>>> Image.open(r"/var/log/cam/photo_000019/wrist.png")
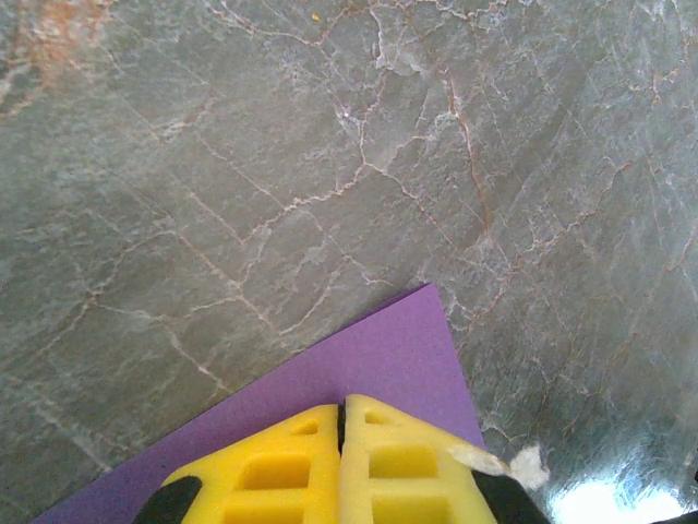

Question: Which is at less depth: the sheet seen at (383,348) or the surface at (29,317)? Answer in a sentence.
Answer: The surface at (29,317) is closer.

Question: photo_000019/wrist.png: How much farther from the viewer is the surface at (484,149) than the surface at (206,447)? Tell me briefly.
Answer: 0.037 m.

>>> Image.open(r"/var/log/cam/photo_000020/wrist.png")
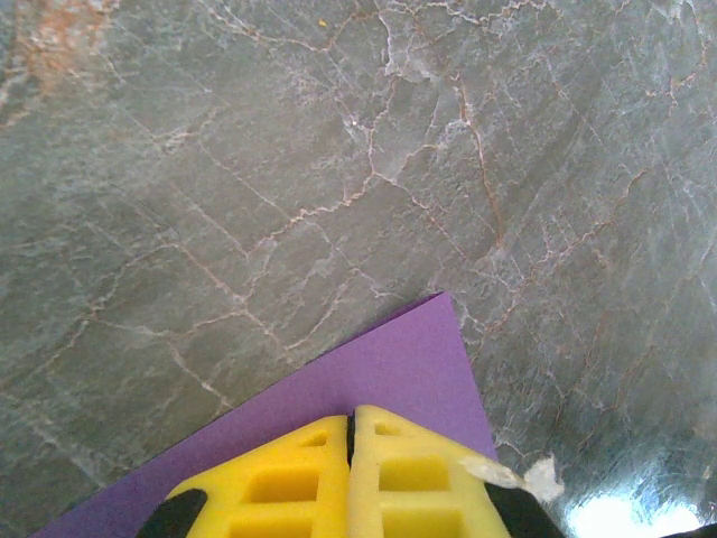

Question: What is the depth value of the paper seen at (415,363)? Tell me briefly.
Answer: Maybe 0.101 m.

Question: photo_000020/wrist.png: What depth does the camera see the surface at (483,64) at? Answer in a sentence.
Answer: It's about 0.113 m away.

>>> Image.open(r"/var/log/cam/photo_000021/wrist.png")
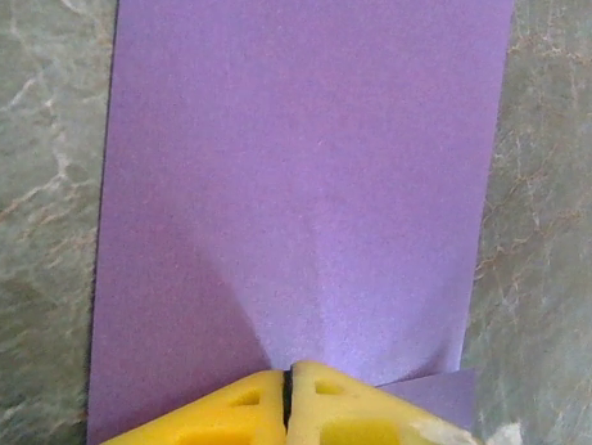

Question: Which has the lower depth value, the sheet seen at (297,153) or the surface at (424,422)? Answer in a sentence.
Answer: It looks like the surface at (424,422) is nearer.

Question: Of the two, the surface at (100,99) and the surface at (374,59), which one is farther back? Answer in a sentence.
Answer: I'd go with the surface at (374,59).

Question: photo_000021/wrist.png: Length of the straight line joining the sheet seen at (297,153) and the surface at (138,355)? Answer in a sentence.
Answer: That's roughly 0.042 m.

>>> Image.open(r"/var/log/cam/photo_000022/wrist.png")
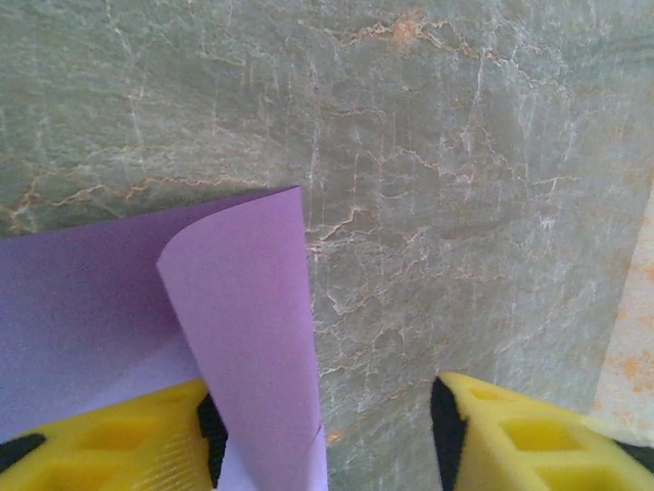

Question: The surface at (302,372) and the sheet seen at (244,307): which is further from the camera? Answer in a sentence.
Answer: The surface at (302,372) is farther.

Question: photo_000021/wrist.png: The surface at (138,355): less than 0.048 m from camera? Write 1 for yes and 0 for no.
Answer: 0

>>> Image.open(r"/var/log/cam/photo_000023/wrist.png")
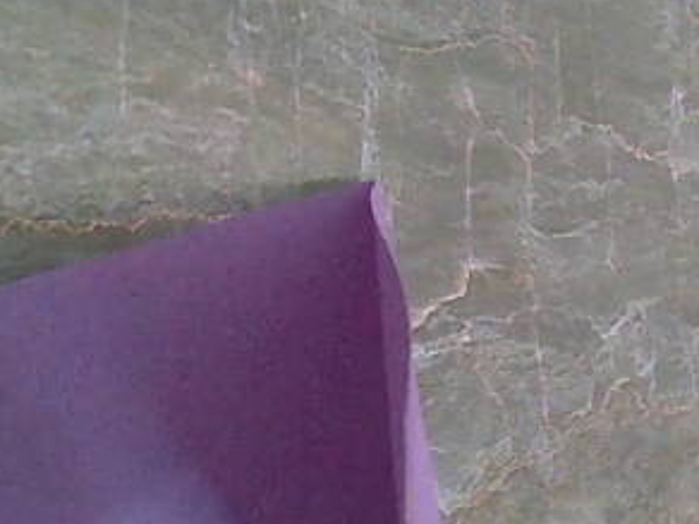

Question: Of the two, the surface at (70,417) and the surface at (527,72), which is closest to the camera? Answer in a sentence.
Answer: The nearer one is the surface at (70,417).

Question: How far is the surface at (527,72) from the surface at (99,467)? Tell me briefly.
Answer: About 0.093 m, straight-line.

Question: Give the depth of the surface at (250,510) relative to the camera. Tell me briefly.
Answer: Around 0.128 m.

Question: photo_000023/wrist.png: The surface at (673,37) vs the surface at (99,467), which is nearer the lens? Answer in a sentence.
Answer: The surface at (99,467) is in front.

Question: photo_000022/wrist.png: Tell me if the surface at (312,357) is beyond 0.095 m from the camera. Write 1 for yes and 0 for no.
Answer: 1

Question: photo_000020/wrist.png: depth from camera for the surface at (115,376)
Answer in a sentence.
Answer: That's 0.072 m.

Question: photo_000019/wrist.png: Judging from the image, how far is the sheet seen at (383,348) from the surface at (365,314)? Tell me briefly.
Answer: Just about 0.009 m.

